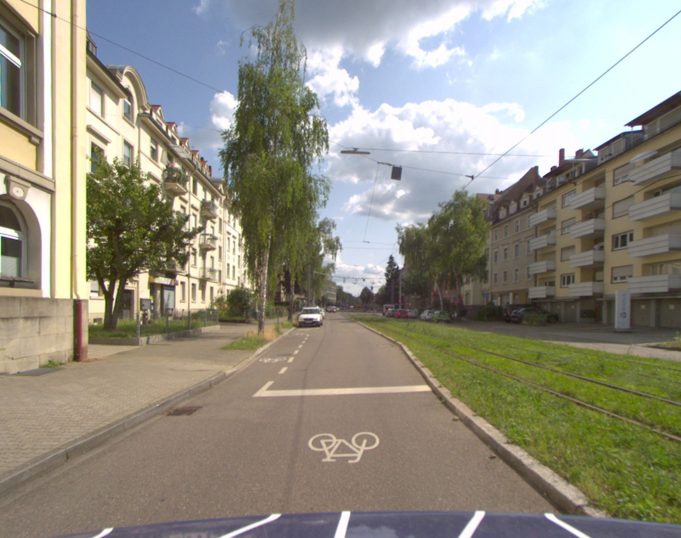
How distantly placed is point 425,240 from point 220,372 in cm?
4493

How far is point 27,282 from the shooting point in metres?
8.90

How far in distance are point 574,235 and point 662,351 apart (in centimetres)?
2470

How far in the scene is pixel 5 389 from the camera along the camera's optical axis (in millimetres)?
7133

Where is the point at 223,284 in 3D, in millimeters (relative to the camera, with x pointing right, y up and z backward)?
(-13484, -2010, -46210)

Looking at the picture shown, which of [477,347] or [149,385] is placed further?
[477,347]

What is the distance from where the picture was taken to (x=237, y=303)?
3553 cm

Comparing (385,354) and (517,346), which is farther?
(517,346)

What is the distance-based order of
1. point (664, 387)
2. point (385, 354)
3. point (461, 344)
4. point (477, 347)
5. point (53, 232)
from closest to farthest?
point (664, 387) < point (53, 232) < point (385, 354) < point (477, 347) < point (461, 344)

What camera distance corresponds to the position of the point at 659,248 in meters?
28.3

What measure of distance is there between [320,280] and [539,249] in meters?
37.1

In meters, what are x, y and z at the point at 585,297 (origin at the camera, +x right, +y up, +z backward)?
(23.98, -2.82, -38.18)

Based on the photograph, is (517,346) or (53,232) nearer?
(53,232)

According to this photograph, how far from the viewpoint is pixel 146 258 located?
1494 cm

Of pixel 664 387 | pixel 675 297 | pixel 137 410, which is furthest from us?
pixel 675 297

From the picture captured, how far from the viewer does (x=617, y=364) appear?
10.9 m

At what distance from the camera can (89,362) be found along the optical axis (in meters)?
10.6

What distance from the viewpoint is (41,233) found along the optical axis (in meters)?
9.10

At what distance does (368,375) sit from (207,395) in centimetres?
351

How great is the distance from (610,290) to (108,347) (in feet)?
124

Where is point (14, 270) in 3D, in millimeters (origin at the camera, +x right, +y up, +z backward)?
(-7131, -76, -8865)

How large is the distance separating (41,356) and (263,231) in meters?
9.67

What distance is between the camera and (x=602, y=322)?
37088 millimetres
